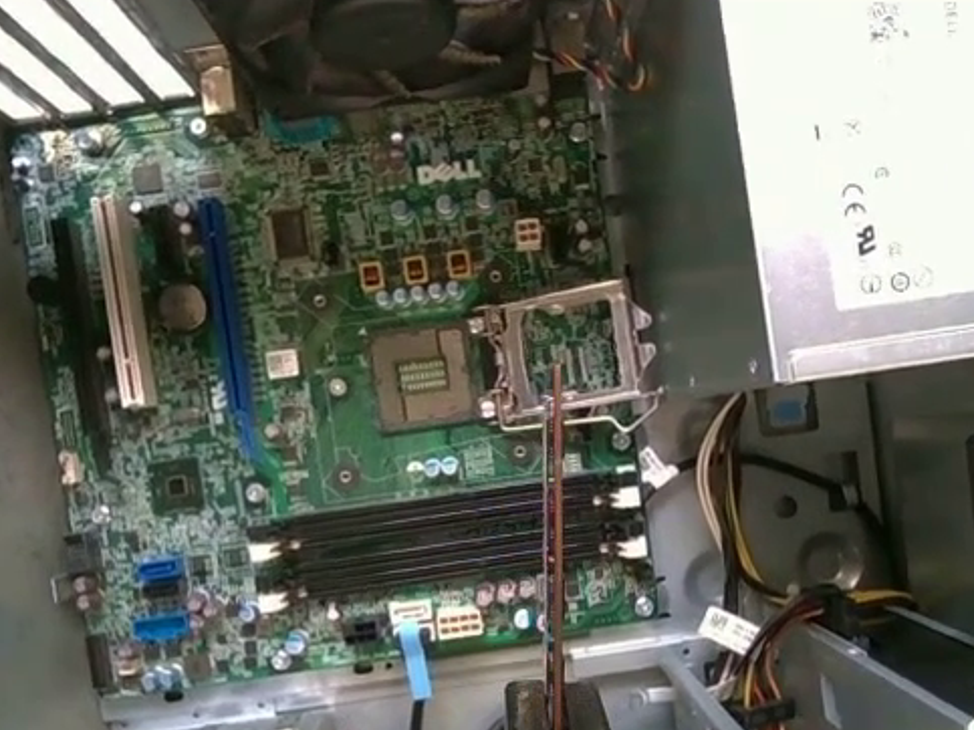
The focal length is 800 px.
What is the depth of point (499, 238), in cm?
33.7
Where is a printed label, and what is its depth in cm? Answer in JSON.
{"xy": [902, 130], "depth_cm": 19.7}
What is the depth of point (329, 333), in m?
0.34
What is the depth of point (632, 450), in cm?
34.1
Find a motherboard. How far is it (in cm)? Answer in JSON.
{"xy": [309, 321], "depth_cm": 33.7}
